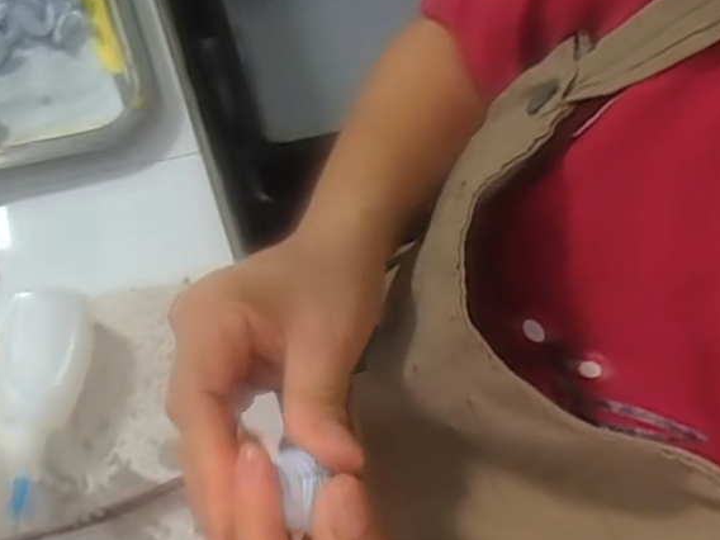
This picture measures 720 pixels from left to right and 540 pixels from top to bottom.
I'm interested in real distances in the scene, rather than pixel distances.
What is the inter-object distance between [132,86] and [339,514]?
0.950 ft

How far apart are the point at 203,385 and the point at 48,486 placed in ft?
0.456

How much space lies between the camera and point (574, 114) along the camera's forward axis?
274 mm

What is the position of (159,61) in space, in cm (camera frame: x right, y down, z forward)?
(-12.1, -12.4, 44.1)

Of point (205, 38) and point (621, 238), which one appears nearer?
point (621, 238)

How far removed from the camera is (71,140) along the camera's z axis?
0.401m

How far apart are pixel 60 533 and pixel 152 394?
0.077m

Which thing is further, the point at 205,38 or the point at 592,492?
the point at 205,38

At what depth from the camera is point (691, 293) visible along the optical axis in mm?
249

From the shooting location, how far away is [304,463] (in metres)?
0.233

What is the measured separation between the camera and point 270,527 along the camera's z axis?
22.0cm

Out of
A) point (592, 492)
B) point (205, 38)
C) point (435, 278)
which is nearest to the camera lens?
point (592, 492)

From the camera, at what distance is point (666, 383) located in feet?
0.825

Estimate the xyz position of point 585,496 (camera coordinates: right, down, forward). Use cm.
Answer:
(6.5, 6.9, 24.6)

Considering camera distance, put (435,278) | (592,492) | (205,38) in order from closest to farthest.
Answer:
1. (592,492)
2. (435,278)
3. (205,38)

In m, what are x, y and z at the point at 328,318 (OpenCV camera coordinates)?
(-0.013, 0.018, 0.271)

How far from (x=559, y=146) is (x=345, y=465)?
129 mm

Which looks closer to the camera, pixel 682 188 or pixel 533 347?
pixel 682 188

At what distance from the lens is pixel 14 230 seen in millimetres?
395

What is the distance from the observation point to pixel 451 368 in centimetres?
24.7

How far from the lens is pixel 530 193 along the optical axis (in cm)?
28.1

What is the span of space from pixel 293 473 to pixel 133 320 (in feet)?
0.565

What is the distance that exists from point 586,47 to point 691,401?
0.127 m
